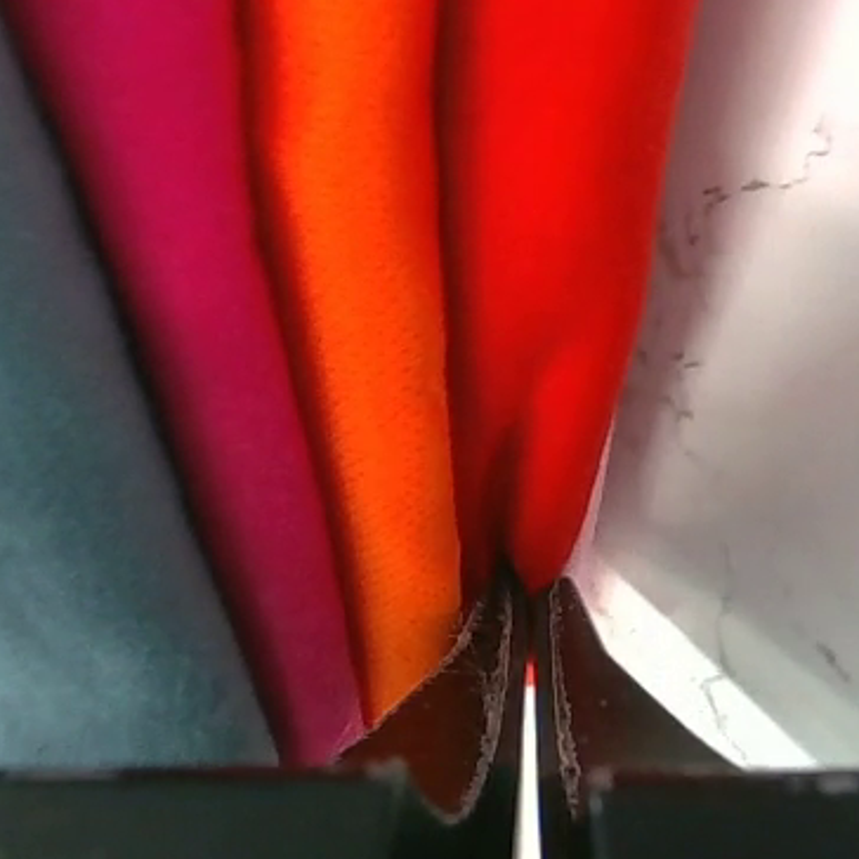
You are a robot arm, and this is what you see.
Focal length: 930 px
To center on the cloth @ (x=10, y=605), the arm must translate left.
